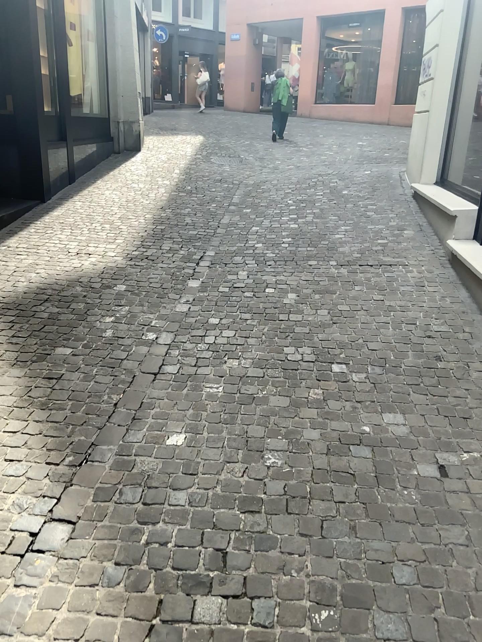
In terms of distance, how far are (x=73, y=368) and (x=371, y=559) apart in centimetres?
202

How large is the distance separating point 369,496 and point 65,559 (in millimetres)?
1203

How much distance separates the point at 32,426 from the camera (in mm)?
2635

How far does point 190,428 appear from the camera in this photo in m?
2.67

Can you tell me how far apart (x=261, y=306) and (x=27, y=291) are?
1855mm

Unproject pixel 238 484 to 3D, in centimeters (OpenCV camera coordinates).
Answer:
(-1, 73, 228)

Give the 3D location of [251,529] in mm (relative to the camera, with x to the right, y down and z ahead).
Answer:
(42, 820, 2035)

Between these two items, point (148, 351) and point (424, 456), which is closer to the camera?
point (424, 456)

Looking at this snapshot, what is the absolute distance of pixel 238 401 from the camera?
9.59ft

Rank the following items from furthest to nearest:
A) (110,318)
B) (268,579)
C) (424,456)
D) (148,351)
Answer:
(110,318) → (148,351) → (424,456) → (268,579)

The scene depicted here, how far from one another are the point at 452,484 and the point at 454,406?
0.67 meters

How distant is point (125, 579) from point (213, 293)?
8.95ft

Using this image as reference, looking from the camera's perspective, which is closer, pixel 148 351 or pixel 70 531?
pixel 70 531

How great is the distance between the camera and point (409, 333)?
3637 mm

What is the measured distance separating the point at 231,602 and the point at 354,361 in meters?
1.87

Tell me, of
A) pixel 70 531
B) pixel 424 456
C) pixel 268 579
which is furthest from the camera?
pixel 424 456

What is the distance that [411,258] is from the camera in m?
4.95

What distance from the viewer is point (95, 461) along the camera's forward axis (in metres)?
2.41

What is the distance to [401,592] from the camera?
1.78 m

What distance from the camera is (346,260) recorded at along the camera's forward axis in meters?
4.96

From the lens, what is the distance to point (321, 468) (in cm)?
238

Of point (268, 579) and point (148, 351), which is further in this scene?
point (148, 351)

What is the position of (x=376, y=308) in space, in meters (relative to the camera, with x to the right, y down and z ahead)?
(1.02, -0.04, 4.01)
